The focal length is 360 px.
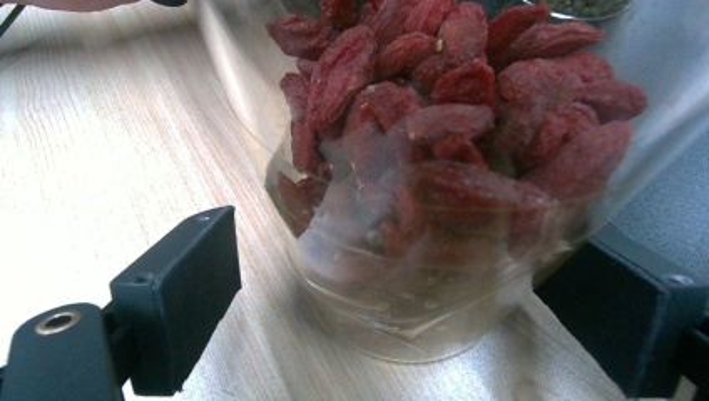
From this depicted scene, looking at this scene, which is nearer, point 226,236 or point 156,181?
point 226,236

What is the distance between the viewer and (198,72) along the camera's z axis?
0.585 ft

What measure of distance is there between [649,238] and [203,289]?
12.4 centimetres

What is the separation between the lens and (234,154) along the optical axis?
14.5 cm

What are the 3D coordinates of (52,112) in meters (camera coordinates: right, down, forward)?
(-0.138, -0.040, 0.165)

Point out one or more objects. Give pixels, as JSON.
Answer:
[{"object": "goji-berry jar", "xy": [433, 182]}]

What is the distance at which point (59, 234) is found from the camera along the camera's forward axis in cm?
12.7

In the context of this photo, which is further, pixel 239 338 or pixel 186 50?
pixel 186 50

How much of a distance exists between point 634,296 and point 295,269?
0.077m

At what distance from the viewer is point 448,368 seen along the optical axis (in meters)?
0.096

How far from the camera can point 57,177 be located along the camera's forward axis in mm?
142

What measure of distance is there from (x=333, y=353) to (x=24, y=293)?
0.101 meters

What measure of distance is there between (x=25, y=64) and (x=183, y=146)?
0.117 metres

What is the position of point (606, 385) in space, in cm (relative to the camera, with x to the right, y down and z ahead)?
(6.5, 4.8, 9.3)

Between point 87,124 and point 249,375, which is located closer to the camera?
point 249,375

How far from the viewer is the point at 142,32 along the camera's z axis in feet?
0.664

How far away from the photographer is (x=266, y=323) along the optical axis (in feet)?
0.351

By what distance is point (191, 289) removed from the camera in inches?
2.72
